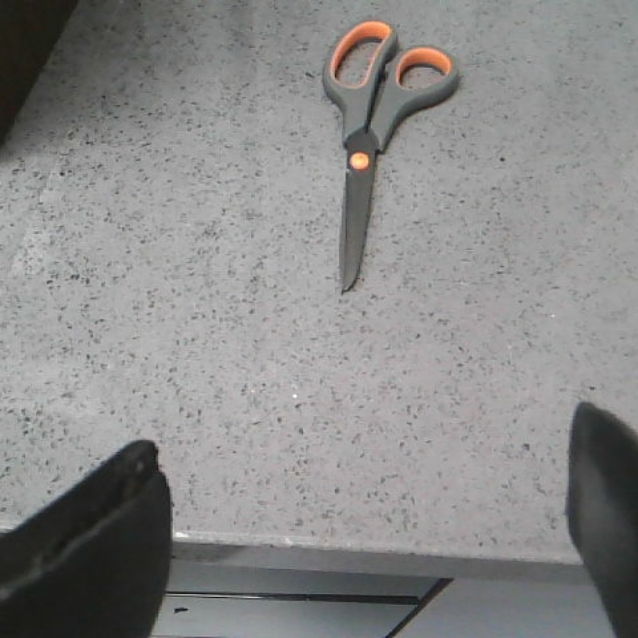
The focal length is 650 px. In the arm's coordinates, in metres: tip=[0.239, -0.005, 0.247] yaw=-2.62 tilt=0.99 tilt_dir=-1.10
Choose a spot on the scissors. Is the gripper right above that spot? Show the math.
Scissors: pixel (374, 105)
Spot straight below the gripper: (343, 630)
Offset right in the picture ~ 0.015 m
Offset up in the picture ~ 0.274 m
Picture right, in the arm's axes = (cos(yaw), sin(yaw)) = (cos(-2.62), sin(-2.62)) = (-0.867, -0.498)
Picture up, in the arm's axes = (-sin(yaw), cos(yaw)) = (0.498, -0.867)
Move = offset right * picture right + offset up * picture up = 0.015 * (-0.867, -0.498) + 0.274 * (0.498, -0.867) = (0.123, -0.245) m
Target = tip + move = (0.239, -0.005) + (0.123, -0.245) = (0.362, -0.250) m
Length of the move = sqrt(0.123**2 + (-0.245)**2) = 0.274 m
Lined up (within 0.02 m)? 0.274 >= 0.02, so no
